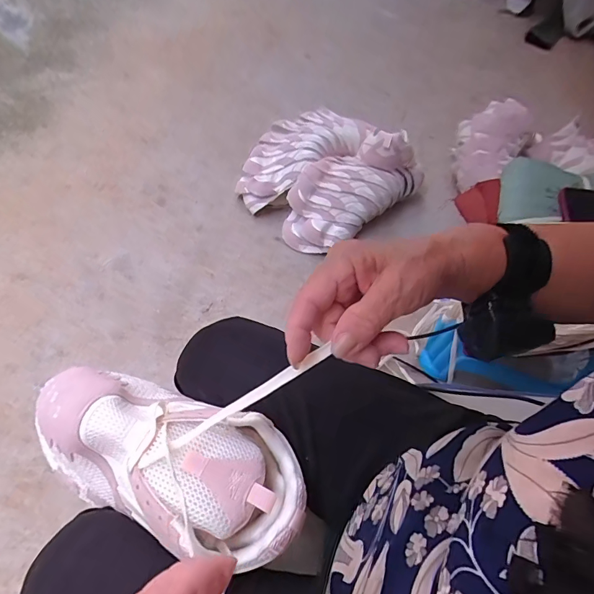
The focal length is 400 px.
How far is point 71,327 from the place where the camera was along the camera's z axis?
2.877 ft

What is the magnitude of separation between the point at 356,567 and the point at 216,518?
11.3 cm

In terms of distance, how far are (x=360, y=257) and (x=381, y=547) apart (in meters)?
0.213

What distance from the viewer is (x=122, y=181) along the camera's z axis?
1.103 m

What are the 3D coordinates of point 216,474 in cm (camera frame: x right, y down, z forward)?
(-6.6, 14.4, 32.4)

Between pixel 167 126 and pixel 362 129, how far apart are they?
58.4 centimetres

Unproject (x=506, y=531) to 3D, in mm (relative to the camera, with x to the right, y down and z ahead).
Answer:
(114, 128, 216)

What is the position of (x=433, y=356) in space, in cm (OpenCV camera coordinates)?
(28.5, 12.5, 82.8)

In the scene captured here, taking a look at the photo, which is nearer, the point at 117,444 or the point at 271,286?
the point at 117,444

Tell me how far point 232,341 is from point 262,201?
68.8 centimetres

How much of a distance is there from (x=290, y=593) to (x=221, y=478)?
0.411ft

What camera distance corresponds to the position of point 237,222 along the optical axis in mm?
1045

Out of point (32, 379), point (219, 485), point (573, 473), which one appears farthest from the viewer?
point (32, 379)

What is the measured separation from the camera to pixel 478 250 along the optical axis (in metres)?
0.270

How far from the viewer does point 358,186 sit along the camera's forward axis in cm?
96.5

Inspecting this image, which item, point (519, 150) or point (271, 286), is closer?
point (271, 286)

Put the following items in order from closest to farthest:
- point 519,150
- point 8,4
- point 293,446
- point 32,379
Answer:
point 293,446 < point 32,379 < point 519,150 < point 8,4

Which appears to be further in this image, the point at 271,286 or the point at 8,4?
the point at 8,4

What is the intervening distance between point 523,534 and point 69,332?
2.974ft

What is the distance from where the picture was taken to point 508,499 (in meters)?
0.226

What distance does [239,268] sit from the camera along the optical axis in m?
0.966

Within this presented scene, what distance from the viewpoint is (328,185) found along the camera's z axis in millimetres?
977

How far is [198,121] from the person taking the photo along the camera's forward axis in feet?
3.976
